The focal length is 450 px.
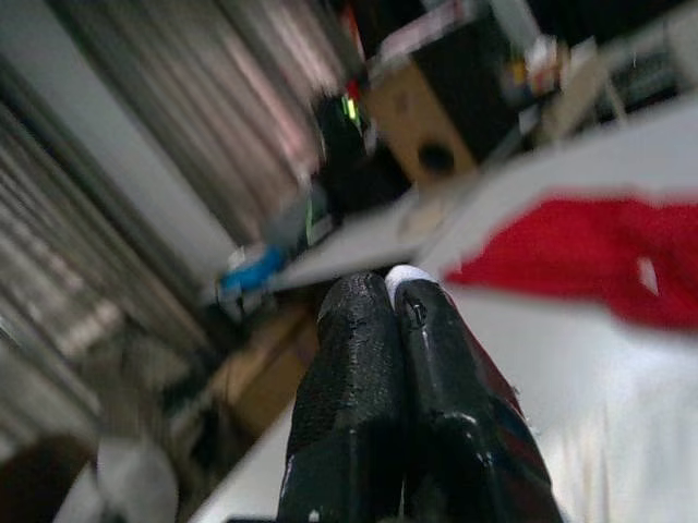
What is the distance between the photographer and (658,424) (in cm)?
28.3

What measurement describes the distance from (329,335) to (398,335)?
11 millimetres

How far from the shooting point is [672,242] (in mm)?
408

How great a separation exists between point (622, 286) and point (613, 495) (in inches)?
9.65

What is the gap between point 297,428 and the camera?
0.204ft

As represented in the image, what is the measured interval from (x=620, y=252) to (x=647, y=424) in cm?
23.7

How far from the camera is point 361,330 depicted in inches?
2.80

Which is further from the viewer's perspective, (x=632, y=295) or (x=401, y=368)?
(x=632, y=295)

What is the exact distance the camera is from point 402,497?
6.4 centimetres

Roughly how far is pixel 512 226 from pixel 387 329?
69.0 centimetres

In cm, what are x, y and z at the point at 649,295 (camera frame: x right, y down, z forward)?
(28.3, 3.0, 41.9)

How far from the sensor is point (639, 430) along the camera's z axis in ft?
0.927

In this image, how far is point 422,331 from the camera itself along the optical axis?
70 millimetres

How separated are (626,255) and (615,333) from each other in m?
0.090

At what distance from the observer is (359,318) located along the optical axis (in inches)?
2.93

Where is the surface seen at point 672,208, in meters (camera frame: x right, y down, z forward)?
(0.321, -0.056, 0.440)

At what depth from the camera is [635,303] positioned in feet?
1.407

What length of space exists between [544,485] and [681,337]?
0.409m

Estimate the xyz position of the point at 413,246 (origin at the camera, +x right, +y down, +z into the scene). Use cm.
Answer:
(13.3, -3.7, 94.3)
